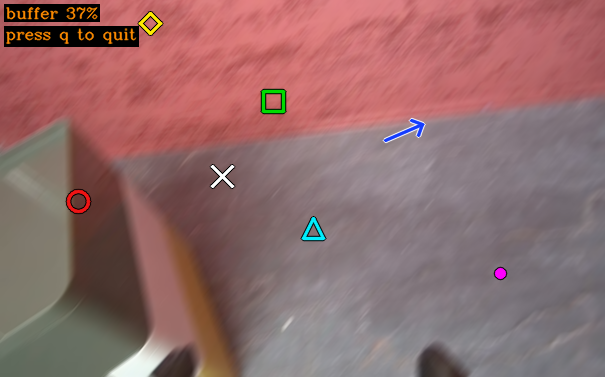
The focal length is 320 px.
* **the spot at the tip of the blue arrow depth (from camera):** 18 in
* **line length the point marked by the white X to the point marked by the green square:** 6 in
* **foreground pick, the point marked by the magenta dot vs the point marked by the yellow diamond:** the point marked by the magenta dot
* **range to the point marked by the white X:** 20 in
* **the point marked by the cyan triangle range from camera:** 16 in
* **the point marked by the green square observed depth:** 21 in
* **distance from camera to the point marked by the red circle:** 9 in
